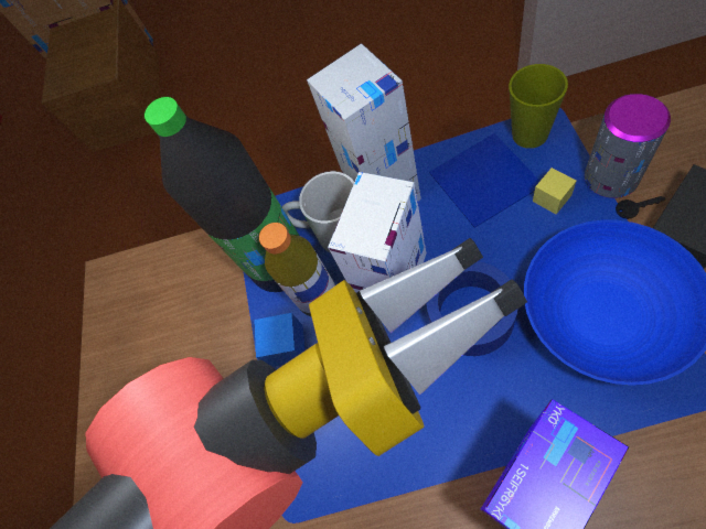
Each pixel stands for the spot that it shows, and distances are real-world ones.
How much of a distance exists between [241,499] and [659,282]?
1.713ft

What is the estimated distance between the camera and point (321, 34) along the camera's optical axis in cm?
200.0

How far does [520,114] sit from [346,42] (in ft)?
4.838

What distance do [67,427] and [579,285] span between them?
1.500 m

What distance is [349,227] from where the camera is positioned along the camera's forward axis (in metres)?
0.521

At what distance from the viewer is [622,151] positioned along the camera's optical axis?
57.3cm

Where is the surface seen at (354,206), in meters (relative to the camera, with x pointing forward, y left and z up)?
(0.530, -0.002, 0.060)

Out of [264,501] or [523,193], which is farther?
[523,193]

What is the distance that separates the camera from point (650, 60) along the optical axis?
5.388 ft

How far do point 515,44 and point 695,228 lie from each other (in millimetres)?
1424

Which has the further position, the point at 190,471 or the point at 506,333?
the point at 506,333

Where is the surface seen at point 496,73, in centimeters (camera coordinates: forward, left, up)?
(174.5, -48.8, 64.9)

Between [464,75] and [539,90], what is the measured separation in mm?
1175

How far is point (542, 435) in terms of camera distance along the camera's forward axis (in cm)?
40.1

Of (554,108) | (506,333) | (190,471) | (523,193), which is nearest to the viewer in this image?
(190,471)

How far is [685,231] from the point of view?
568mm

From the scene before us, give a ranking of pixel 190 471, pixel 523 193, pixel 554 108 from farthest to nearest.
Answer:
1. pixel 523 193
2. pixel 554 108
3. pixel 190 471

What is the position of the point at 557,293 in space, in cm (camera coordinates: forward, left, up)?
(61.2, -24.3, -3.5)

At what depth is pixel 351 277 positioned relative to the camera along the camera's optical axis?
0.575 meters

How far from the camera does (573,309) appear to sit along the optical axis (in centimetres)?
60.5

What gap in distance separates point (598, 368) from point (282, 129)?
4.925 feet

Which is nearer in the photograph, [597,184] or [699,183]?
[699,183]

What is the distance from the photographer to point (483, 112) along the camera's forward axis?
168.7 cm
